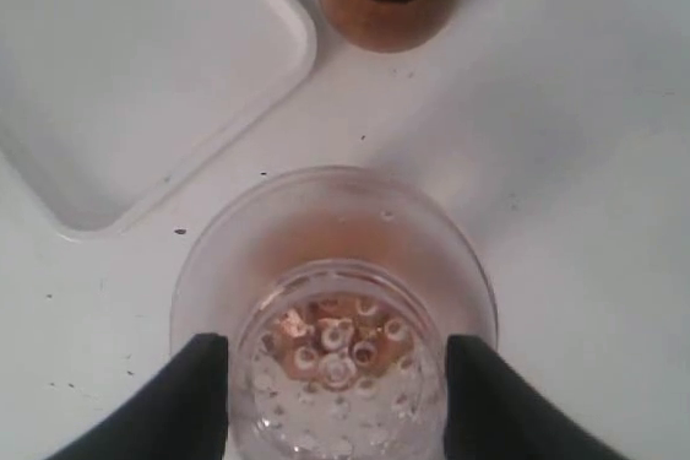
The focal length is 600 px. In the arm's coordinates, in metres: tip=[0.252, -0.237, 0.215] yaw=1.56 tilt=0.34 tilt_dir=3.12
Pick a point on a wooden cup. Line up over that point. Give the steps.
Wooden cup: at (381, 26)
Where the gripper would land: (335, 369)
Gap right in the picture ~ 0.023 m
Gap up in the picture ~ 0.108 m
Picture right, in the arm's axes = (cos(yaw), sin(yaw)) = (cos(1.56), sin(1.56)) = (0.011, 1.000)
Picture up, in the arm's axes = (-sin(yaw), cos(yaw)) = (-1.000, 0.011)
Move = gap right * picture right + gap up * picture up = 0.023 * (0.011, 1.000) + 0.108 * (-1.000, 0.011) = (-0.108, 0.024) m
Target = tip + move = (0.252, -0.237) + (-0.108, 0.024) = (0.144, -0.213) m
Length of the move = sqrt((-0.108)**2 + 0.024**2) = 0.111 m
Lined up already (within 0.02 m)? 0.111 >= 0.02, so no
